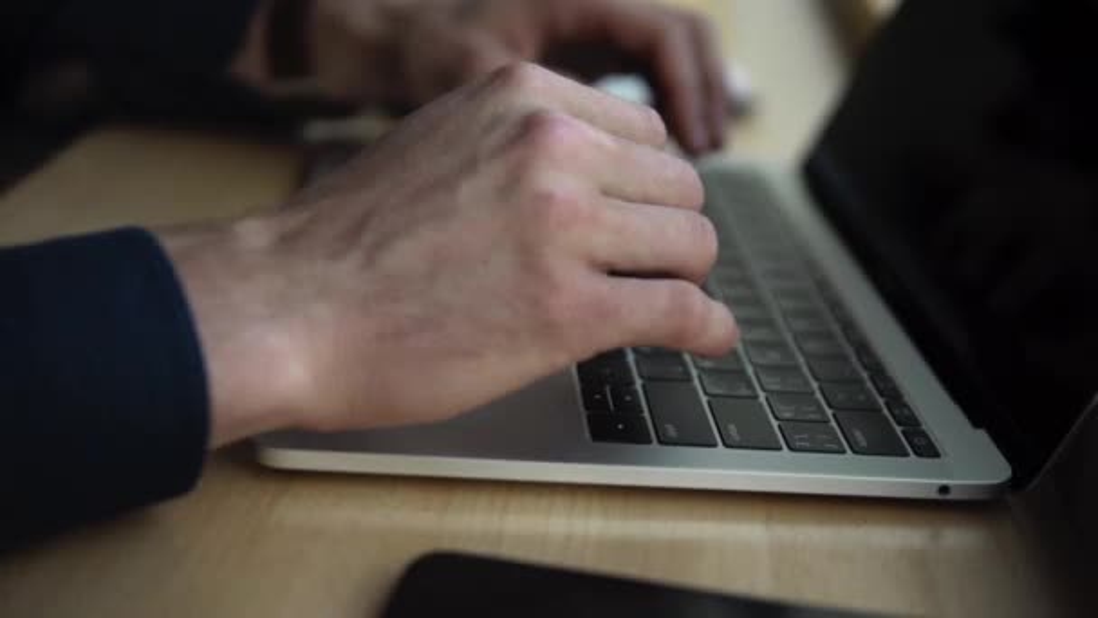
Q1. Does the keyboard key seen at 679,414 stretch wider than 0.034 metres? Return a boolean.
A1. False

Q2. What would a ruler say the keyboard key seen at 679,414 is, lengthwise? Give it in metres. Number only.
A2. 0.024

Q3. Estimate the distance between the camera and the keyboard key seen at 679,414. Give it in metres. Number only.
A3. 0.411

